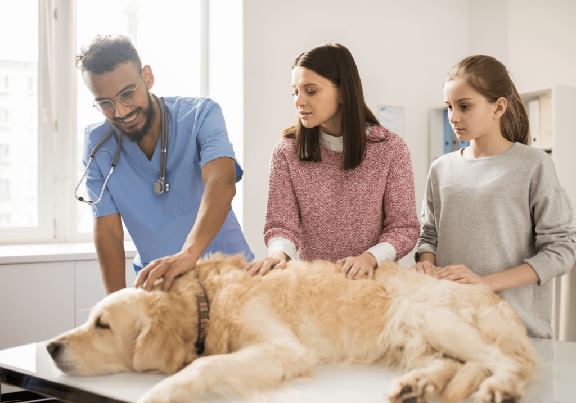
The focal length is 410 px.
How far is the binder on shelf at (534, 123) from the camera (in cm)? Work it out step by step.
Edge pixels: (534, 100), (534, 146)
Actual size ≈ 38.3 cm
Size in pixels = 146 - 100 = 46 px
Distance from the camera = focal length * actual size / size in pixels = 410 * 38.3 / 46 = 341.4 cm
